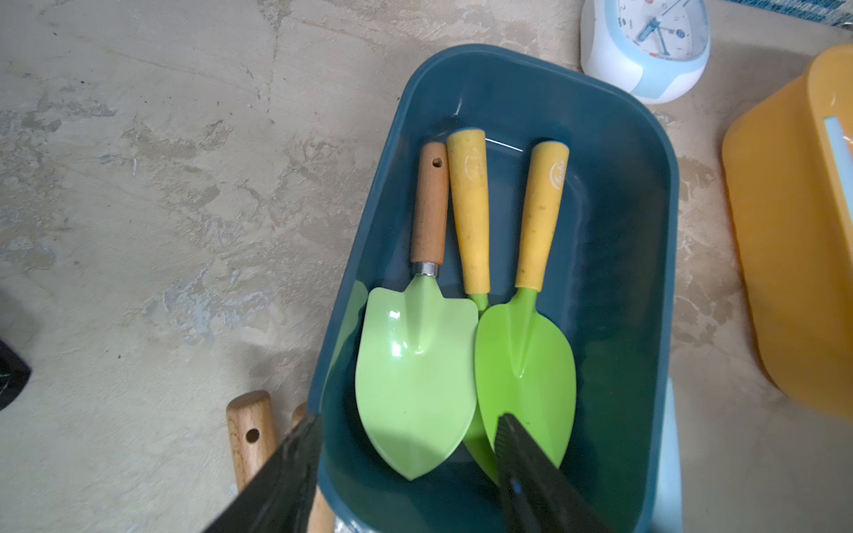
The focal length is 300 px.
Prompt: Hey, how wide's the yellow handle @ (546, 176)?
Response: 2.2 cm.

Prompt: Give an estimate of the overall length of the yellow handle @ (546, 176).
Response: 9.8 cm.

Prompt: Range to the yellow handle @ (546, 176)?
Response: 20.5 cm.

